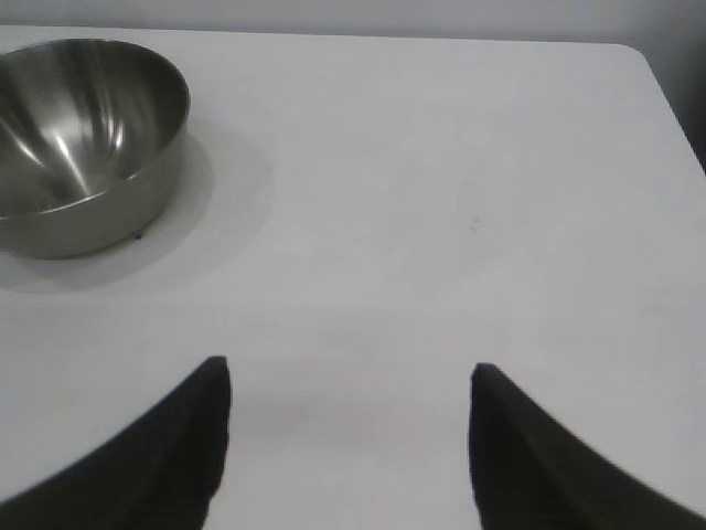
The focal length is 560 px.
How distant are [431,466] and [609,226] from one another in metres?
0.243

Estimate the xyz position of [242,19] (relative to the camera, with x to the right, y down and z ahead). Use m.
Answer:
(-0.137, -0.280, 0.684)

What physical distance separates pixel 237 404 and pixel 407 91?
0.360 meters

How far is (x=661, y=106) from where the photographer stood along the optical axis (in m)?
0.549

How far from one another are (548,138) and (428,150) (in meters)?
0.111

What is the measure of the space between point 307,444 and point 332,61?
41.8cm

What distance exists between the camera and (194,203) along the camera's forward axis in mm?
466

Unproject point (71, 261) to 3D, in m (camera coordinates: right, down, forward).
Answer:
(-0.214, 0.006, 0.428)

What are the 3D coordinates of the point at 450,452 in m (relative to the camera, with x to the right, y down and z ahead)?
(0.055, 0.116, 0.331)

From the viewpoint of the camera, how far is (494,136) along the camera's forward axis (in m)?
0.522

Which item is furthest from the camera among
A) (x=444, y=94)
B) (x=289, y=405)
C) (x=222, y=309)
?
(x=444, y=94)

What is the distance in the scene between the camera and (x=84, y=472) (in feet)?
0.252

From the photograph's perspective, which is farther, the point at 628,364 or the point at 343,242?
the point at 343,242

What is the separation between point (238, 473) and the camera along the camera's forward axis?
1.063 feet

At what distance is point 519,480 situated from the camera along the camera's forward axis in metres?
0.093

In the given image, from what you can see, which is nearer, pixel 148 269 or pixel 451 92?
pixel 148 269

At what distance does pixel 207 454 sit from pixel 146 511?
29 millimetres

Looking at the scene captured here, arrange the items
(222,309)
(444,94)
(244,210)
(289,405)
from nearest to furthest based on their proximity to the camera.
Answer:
(289,405)
(222,309)
(244,210)
(444,94)

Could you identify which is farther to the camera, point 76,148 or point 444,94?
point 444,94

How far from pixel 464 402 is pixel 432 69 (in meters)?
0.376

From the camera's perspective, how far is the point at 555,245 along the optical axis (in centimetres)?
43.4

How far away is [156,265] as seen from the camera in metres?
0.424

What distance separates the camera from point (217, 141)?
51.8 centimetres
